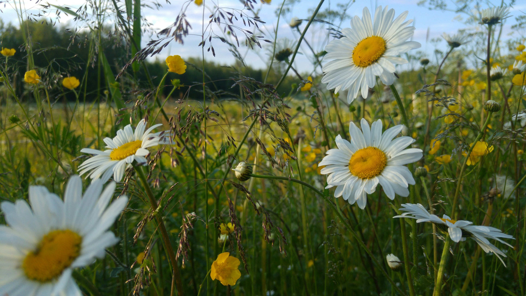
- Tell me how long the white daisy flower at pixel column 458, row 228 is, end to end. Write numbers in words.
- Five centimetres
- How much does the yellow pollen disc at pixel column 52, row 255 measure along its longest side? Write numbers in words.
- Two centimetres
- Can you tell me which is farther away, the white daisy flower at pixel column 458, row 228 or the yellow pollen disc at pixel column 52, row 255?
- The white daisy flower
